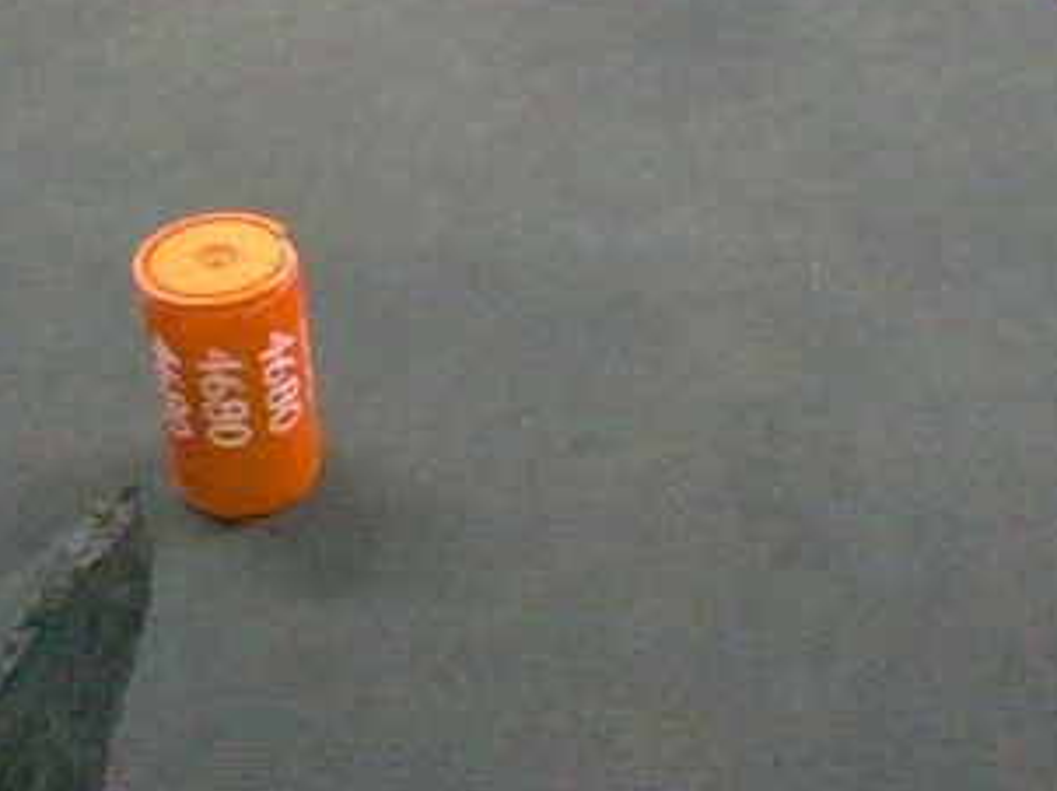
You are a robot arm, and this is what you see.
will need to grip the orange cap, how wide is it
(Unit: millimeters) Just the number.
42
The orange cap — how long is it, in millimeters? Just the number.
90
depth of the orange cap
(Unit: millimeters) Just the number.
386
